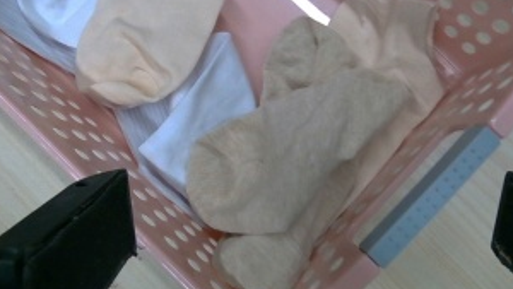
Numbering them 1 and 2 from the right in this photo, which gets number 1, the peach sock at pixel (147, 23) or the grey handle strip?
A) the peach sock
B) the grey handle strip
B)
If the photo were rotated 90 degrees clockwise, which would be further right: the peach sock at pixel (147, 23) or the grey handle strip?
A) the peach sock
B) the grey handle strip
A)
Suppose the grey handle strip is centered in the frame; which way should the camera turn to center the peach sock at pixel (147, 23) instead, right or left?
A) left
B) right
A)
